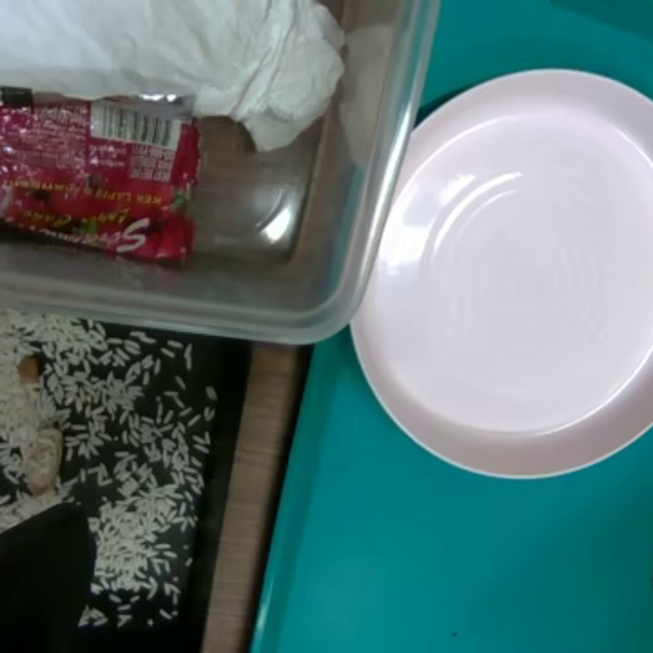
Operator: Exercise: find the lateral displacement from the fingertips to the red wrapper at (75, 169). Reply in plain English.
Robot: Around 11.6 cm to the left.
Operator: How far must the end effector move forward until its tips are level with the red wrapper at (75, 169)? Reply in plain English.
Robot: 15.8 cm forward.
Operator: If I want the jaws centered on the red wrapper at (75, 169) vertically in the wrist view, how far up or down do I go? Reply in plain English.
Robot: Jog 2.8 cm up.
